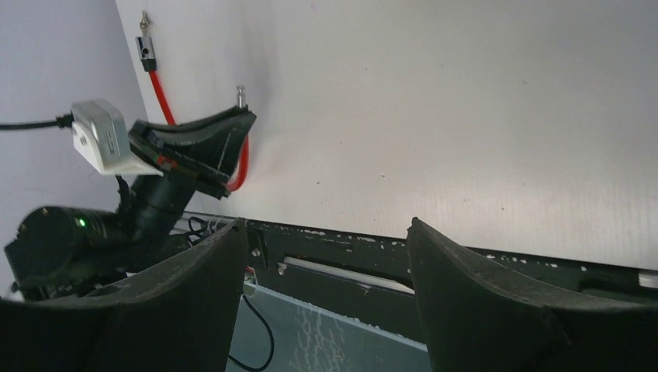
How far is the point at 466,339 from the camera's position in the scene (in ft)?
0.281

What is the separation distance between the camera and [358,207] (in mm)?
390

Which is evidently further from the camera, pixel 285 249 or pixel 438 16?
pixel 285 249

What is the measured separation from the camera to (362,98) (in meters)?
0.345

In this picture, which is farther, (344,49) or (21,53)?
(21,53)

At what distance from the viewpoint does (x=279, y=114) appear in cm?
43.6

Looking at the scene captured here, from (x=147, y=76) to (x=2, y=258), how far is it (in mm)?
428

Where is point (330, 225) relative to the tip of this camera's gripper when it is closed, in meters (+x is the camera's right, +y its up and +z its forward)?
(0.000, -0.034, 0.280)

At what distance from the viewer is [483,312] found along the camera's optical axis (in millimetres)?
76

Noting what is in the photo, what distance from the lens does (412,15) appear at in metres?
0.289

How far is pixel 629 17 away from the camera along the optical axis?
7.95 inches

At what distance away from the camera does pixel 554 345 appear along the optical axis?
54mm

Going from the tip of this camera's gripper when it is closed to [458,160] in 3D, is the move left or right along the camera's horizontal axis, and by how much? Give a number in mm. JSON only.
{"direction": "right", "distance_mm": 114}

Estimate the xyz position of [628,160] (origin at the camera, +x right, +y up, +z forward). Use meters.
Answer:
(0.197, 0.017, 0.220)

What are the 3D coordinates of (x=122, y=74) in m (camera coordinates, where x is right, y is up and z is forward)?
(-0.470, 0.251, 0.745)

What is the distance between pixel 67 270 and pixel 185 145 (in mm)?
140

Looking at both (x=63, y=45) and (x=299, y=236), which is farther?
(x=63, y=45)

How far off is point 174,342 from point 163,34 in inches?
25.37

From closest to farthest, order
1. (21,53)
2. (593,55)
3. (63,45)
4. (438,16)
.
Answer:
(593,55) < (438,16) < (21,53) < (63,45)

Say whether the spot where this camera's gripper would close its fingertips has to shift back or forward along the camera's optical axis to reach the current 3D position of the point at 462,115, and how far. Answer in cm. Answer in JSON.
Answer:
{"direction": "forward", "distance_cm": 13.4}

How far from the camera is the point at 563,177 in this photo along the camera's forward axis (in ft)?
0.809

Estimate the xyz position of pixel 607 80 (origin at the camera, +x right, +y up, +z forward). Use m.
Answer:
(0.180, 0.069, 0.216)

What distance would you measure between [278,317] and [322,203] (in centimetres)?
26.0

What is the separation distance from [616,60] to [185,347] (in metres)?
0.280

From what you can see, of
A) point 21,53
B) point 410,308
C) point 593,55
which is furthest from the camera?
point 21,53

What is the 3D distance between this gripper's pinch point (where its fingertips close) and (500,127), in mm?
190

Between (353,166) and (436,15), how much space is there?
16.9 centimetres
